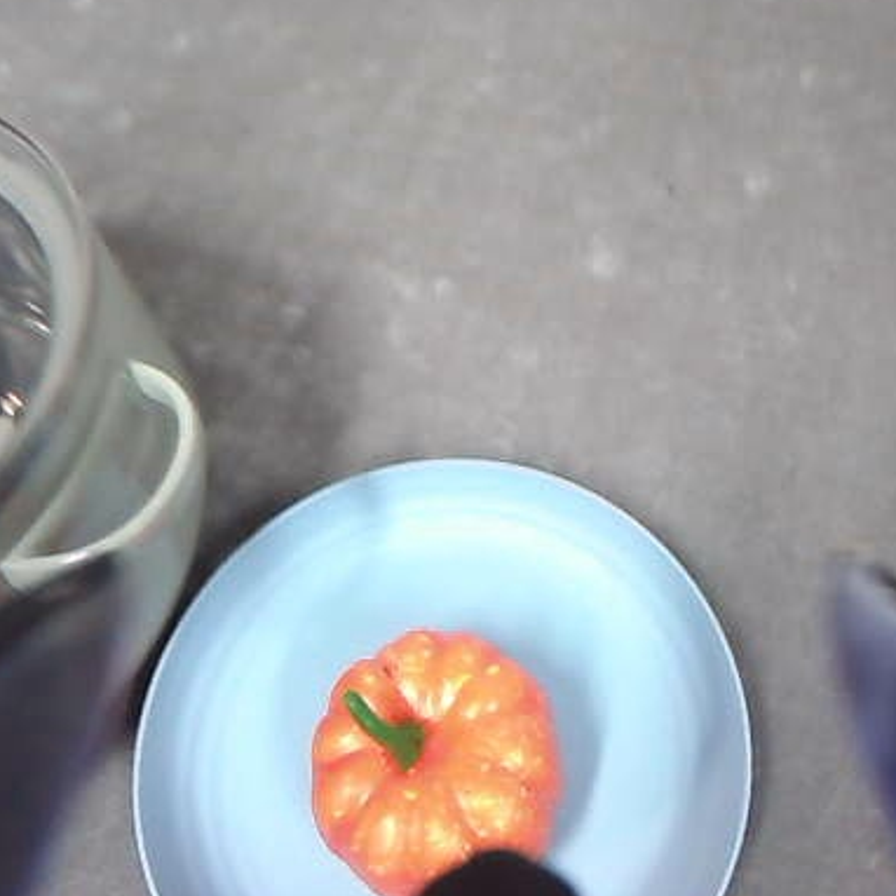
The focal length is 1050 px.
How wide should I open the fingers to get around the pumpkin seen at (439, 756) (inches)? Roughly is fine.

Roughly 3 inches.

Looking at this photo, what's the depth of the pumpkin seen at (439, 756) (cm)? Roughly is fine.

Roughly 31 centimetres.

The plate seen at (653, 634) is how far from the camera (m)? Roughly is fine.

Roughly 0.38 metres.

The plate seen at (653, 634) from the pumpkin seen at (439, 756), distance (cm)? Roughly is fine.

Roughly 10 centimetres.

